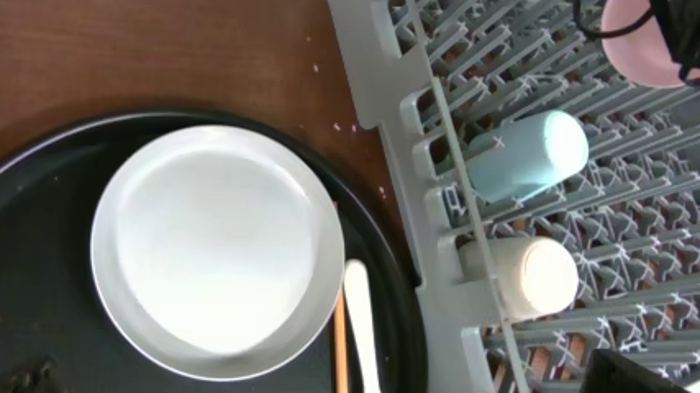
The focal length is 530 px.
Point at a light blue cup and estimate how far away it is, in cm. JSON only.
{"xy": [531, 151], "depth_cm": 44.6}
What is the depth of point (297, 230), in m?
0.433
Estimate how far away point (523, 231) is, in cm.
52.5
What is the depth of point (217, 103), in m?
0.443
